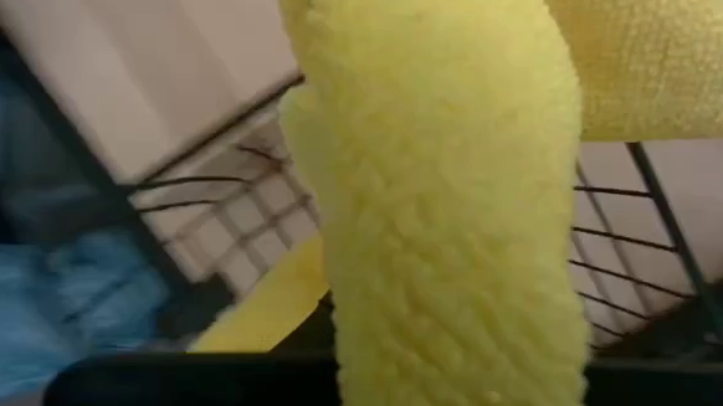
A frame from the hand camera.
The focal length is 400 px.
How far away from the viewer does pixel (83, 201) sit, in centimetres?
Maybe 25.9 centimetres.
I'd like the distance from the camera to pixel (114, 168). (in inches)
It's 10.1 inches away.
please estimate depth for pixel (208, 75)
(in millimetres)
252 millimetres or so.
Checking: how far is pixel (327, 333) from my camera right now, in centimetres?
Looks like 6.4 centimetres.
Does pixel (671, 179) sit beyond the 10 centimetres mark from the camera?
Yes
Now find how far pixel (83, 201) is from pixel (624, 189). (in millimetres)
They're about 375 millimetres apart.
